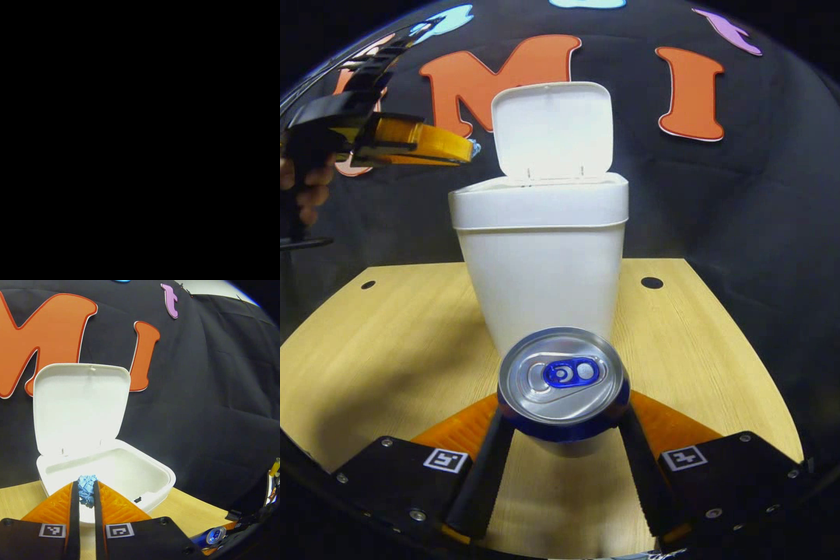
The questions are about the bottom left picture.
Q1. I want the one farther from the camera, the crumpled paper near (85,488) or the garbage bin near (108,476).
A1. Comparing how far the crumpled paper near (85,488) and the garbage bin near (108,476) are from the camera, the farther is the garbage bin.

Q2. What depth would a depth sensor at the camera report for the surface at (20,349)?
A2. Along the camera's viewing axis, the surface at (20,349) is 18.5 centimeters out.

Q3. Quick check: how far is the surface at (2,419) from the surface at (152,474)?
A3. Between the surface at (2,419) and the surface at (152,474), the distance is 34.1 centimeters.

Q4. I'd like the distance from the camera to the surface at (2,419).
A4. Seen from the camera, the surface at (2,419) lies at a depth of 20.9 centimeters.

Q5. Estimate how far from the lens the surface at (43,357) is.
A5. The surface at (43,357) sits 23.6 centimeters from the camera.

